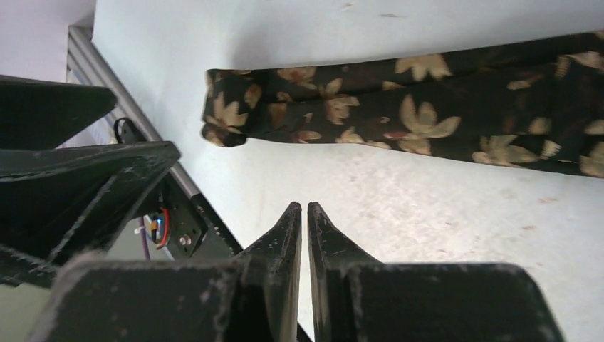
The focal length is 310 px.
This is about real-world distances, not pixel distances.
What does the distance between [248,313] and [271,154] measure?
244 millimetres

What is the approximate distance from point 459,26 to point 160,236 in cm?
40.4

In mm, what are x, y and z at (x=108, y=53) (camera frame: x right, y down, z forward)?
(-274, -164, 424)

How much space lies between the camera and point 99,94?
0.661 ft

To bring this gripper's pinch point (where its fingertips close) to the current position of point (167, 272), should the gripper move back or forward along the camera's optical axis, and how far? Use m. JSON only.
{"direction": "back", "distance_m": 0.115}

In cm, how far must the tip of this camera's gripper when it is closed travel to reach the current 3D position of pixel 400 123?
8.2

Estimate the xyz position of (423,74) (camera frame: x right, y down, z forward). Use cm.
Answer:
(6.9, -5.7, 17.8)

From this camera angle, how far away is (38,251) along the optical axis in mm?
129

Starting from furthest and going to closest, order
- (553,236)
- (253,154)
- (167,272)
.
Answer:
(253,154)
(553,236)
(167,272)

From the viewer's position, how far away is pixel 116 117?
447mm

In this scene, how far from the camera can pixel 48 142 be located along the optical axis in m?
0.192

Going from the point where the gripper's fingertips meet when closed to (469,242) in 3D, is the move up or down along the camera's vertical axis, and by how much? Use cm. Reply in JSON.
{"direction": "down", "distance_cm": 2.7}

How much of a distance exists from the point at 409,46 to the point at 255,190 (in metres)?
0.185

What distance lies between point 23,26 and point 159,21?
281mm

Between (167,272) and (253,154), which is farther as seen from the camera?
(253,154)

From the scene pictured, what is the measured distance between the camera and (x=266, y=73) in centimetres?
25.3

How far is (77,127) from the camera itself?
20.1 centimetres

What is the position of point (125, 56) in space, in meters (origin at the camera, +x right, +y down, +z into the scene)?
(-0.234, -0.150, 0.397)

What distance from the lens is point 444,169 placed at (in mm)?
191

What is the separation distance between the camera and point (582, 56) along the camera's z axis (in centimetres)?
13.2

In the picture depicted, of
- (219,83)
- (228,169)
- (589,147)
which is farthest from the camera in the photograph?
(228,169)

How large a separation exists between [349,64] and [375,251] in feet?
0.454

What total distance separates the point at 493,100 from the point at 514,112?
1.1 cm

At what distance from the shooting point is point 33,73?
1.642 feet

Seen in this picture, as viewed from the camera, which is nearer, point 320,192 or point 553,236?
point 553,236

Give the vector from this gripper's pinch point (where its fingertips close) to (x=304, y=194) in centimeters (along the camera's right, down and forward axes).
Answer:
(0.1, 0.2, 11.5)

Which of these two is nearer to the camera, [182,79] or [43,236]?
[43,236]
